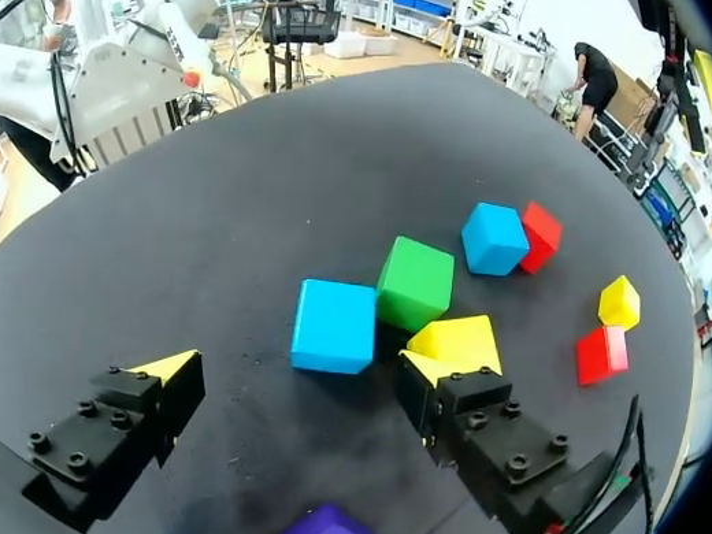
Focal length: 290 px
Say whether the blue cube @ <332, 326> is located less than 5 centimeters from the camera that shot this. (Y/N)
N
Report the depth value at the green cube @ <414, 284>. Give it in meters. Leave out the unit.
0.121
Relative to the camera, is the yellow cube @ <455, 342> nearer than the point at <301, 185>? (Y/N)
Y
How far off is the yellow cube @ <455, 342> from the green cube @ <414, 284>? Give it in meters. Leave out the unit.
0.030
